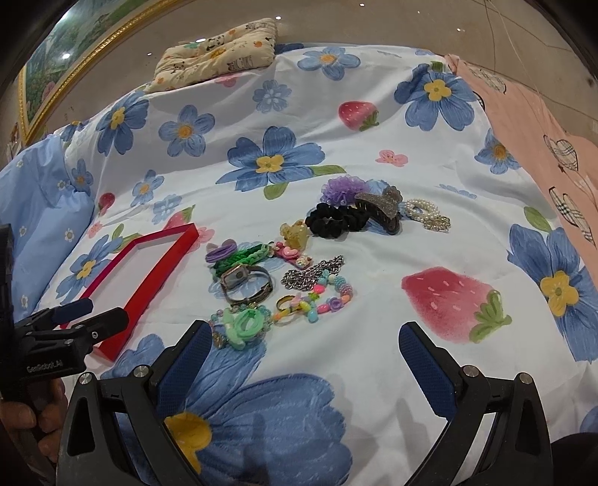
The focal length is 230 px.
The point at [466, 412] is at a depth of 4.5 cm.
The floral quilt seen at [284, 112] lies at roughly 55.2 cm from the camera.
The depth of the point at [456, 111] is 40.4 cm.
